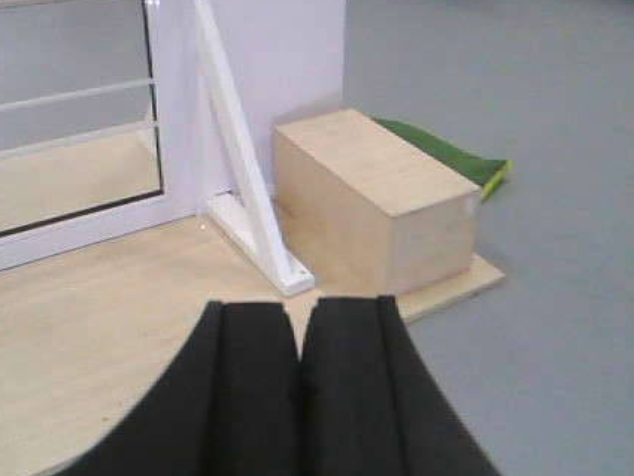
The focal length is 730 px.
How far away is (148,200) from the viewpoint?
1.734m

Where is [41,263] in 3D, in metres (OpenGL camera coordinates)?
(-0.613, -0.056, -1.651)

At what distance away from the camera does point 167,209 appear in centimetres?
177.5

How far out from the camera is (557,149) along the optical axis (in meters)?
2.242

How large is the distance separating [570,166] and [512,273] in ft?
2.005

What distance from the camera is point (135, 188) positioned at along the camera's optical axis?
172.8 cm

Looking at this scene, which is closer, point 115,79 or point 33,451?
point 33,451

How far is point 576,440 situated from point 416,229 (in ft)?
1.542

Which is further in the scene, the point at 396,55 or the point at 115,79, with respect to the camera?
the point at 396,55

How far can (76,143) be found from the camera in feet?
5.228

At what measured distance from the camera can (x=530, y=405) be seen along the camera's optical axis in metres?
1.369

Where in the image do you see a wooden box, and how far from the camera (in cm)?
(375, 203), 149.8 cm

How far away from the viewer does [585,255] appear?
5.811 ft

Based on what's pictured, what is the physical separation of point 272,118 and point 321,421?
1743 millimetres

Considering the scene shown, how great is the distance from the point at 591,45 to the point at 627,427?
7.053 feet

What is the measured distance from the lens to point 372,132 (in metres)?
1.768

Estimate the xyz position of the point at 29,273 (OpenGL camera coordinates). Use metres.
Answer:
(-0.626, -0.077, -1.619)

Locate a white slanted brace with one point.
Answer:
(243, 173)

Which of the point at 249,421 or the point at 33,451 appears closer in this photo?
the point at 249,421
